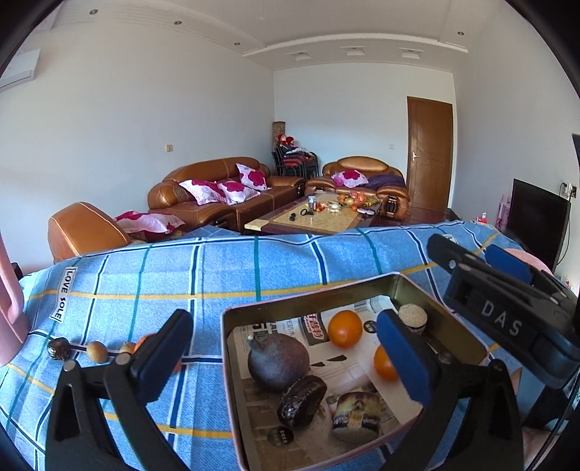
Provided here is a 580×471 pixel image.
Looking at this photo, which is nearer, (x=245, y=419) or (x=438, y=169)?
(x=245, y=419)

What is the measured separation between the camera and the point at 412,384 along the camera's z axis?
2.51 inches

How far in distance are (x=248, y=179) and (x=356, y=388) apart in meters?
2.884

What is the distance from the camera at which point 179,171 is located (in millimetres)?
2230

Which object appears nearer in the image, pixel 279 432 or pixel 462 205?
pixel 279 432

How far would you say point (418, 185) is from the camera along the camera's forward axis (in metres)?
3.418

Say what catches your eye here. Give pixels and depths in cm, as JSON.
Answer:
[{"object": "door", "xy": [430, 155], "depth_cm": 311.3}, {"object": "metal tin", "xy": [313, 296], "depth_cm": 21.3}, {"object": "dark avocado", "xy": [278, 360], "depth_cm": 14.2}, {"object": "coffee table", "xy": [311, 217], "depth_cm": 158.5}, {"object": "dark ridged fruit", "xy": [302, 400], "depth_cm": 11.8}, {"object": "blue checked cloth", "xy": [218, 275], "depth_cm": 25.6}]

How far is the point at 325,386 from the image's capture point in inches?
5.21

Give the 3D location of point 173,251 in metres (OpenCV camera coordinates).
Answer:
(-0.147, 0.004, 0.272)

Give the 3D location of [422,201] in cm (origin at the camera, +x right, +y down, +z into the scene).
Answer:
(259.2, -85.8, 349.3)

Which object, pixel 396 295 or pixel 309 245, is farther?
pixel 309 245

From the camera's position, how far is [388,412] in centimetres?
12.4

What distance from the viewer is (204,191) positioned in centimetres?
201.8

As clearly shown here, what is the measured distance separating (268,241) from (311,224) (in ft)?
3.933

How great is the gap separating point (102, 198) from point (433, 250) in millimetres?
2415

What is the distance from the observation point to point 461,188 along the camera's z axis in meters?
2.789

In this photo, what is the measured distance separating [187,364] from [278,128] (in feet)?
14.906

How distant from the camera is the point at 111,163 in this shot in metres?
1.590
